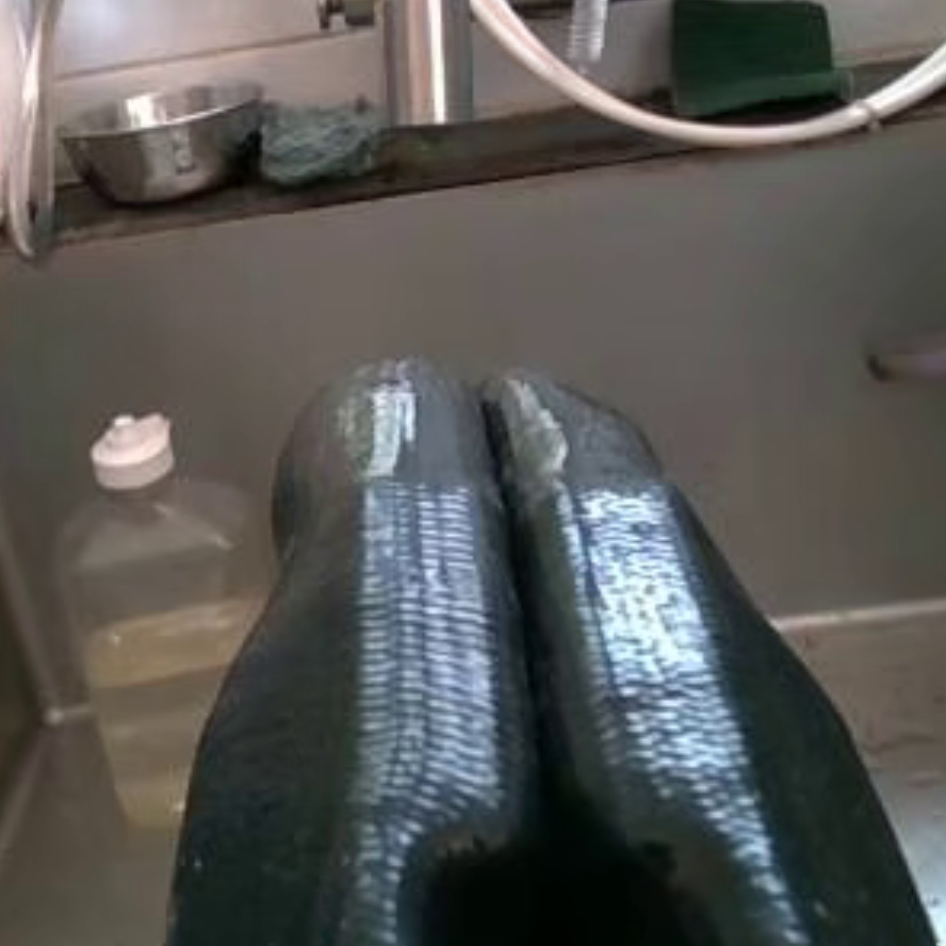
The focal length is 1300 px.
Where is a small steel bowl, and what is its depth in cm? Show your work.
Pixel: (167, 145)
Endpoints: (73, 163), (258, 126)
Apparent size = √((258 − 73)² + (163 − 126)²) = 189 px
Physical size ≈ 7.4 cm
Depth = focal length × physical size / apparent size = 1300 × 7.4 / 189 = 50.9 cm
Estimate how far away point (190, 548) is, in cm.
47.6
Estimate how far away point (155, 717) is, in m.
0.500
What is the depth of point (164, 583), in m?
0.479
